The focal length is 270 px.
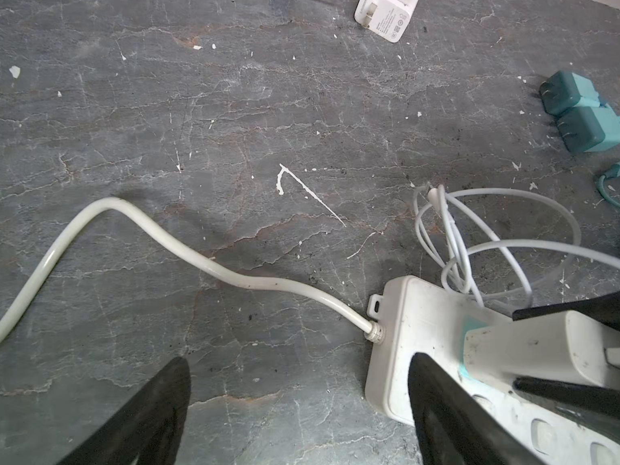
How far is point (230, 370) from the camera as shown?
16.7cm

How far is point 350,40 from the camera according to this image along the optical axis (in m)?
0.28

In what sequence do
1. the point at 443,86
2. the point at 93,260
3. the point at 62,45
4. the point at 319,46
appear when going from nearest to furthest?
the point at 93,260, the point at 62,45, the point at 319,46, the point at 443,86

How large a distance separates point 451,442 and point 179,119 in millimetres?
232

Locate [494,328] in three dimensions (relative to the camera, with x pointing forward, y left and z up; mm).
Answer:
(151, -98, -48)

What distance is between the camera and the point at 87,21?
0.684ft

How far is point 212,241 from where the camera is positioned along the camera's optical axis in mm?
185

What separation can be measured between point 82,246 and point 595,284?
0.42 m

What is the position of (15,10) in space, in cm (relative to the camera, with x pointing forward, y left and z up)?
(19.6, 23.2, 16.3)

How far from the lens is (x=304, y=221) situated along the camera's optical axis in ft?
0.68

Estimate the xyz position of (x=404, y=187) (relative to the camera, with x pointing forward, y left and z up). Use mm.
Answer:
(238, -82, 37)

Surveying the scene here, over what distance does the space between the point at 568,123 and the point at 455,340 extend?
0.968 feet

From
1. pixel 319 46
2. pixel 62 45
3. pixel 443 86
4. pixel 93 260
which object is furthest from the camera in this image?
pixel 443 86

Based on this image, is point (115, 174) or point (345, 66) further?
point (345, 66)

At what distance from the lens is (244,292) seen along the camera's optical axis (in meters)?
0.18

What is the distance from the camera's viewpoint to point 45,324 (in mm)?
150

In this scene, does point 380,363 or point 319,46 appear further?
point 319,46

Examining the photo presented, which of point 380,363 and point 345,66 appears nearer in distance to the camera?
point 380,363

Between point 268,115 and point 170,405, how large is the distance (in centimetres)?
20.1

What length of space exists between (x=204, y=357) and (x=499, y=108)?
0.36 metres

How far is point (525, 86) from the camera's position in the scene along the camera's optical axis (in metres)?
0.33

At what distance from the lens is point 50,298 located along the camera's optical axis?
0.504 feet

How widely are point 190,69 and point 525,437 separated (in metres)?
0.34
